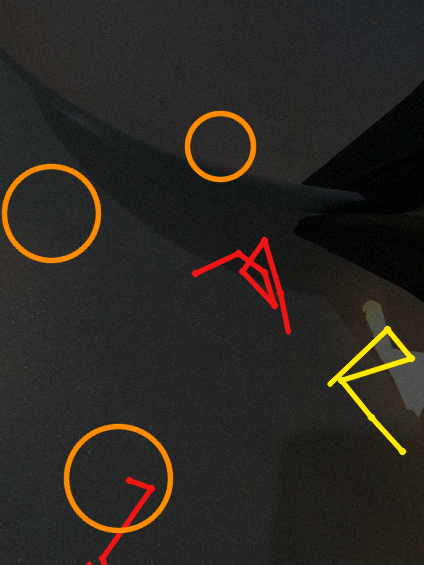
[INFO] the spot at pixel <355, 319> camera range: 111 mm
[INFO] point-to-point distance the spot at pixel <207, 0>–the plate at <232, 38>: 17 mm
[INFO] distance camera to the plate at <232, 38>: 125 mm
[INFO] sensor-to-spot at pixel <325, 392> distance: 106 mm
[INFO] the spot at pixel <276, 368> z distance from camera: 106 mm
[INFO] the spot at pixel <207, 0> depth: 130 mm
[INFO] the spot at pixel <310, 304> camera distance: 111 mm
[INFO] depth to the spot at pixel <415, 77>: 125 mm
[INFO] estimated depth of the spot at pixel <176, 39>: 122 mm
